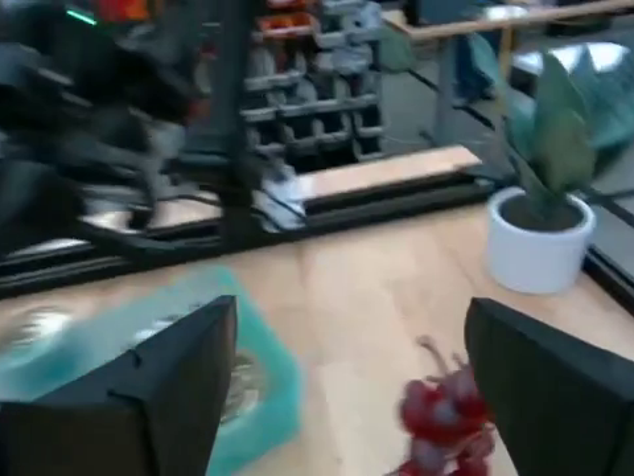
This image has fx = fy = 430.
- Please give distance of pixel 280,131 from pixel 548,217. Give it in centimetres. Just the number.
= 169.4
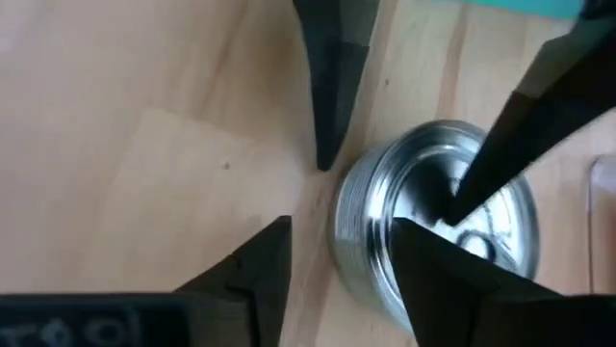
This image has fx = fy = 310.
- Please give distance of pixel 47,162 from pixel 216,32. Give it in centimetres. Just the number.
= 8.0
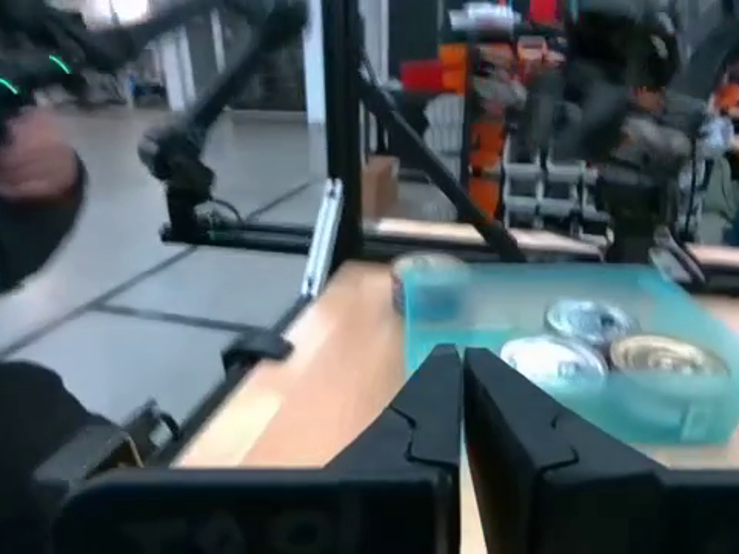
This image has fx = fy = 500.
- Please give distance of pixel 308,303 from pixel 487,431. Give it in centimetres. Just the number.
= 49.0
